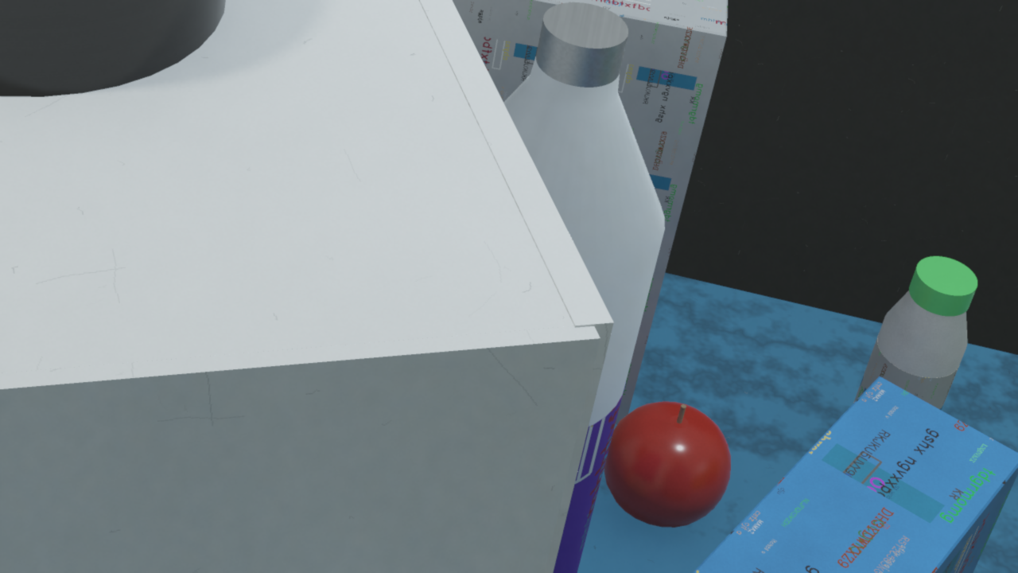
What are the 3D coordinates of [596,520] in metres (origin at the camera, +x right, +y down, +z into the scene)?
(0.042, 0.113, 0.891)

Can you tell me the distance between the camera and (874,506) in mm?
654

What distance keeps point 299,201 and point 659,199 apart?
506mm

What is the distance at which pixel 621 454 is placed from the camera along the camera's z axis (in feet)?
2.852

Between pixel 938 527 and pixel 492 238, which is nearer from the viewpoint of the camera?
pixel 492 238

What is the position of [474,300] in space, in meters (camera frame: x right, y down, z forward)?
(-0.007, 0.003, 0.348)

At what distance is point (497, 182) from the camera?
0.378m

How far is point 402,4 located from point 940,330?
52.5 centimetres

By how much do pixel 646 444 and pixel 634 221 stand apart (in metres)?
0.222

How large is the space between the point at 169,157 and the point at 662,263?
53.0 cm

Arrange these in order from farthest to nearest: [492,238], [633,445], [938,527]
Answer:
[633,445] → [938,527] → [492,238]

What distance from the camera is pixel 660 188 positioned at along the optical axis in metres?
0.853

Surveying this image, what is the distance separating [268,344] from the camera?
329 mm

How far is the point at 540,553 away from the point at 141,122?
0.394 feet

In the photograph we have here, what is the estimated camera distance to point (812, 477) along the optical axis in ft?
2.167

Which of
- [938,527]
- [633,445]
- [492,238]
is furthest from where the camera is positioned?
[633,445]

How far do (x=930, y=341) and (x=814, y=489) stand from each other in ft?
0.849

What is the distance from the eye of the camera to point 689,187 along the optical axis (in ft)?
4.544

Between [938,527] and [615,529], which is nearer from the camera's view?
[938,527]

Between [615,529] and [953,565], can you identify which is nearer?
[953,565]

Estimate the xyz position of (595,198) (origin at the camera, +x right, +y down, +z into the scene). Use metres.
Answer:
(0.030, -0.031, 0.651)

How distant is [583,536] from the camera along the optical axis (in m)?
0.771

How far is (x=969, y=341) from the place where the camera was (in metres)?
1.424
